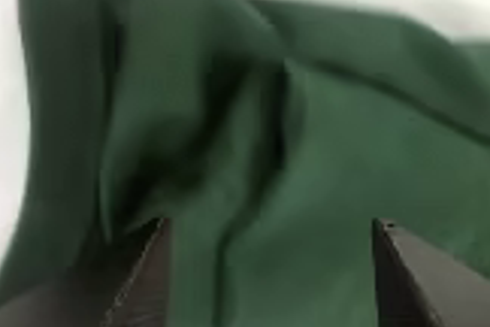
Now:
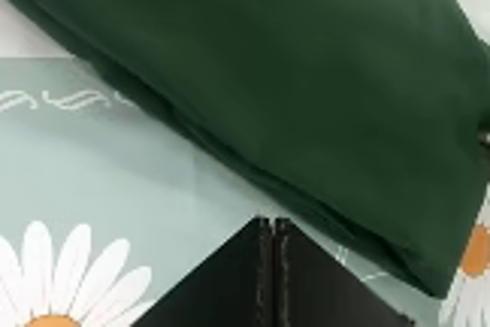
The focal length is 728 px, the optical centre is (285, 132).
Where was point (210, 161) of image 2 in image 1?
out of view
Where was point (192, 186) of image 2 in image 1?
out of view
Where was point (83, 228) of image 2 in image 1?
out of view
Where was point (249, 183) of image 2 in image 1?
out of view
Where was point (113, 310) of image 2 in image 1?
out of view
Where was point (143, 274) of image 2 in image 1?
out of view
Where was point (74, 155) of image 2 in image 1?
out of view
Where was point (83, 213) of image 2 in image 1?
out of view
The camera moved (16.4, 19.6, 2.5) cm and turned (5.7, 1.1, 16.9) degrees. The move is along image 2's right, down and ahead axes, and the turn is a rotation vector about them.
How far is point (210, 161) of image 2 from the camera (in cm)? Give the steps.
Match in image 1: out of view, so can't triangulate
Depth ≈ 37.5 cm
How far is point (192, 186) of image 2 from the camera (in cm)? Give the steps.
Match in image 1: out of view, so can't triangulate
Depth ≈ 36.8 cm
